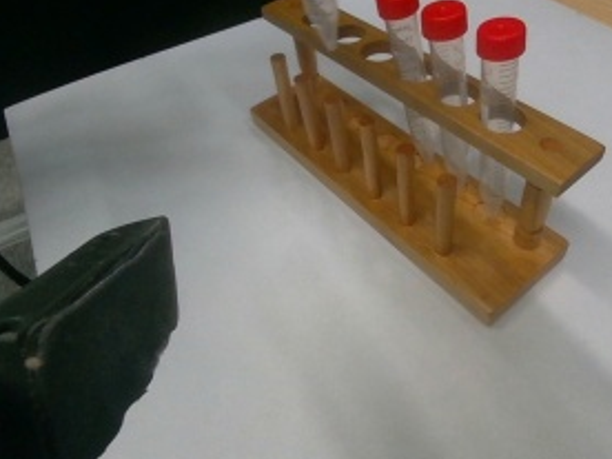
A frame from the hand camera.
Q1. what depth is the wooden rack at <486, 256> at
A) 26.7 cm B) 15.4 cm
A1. A)

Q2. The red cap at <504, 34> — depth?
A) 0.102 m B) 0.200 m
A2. B)

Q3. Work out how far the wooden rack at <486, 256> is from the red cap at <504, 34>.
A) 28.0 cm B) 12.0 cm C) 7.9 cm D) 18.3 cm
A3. B)

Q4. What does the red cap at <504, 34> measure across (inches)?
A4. 0.7 in

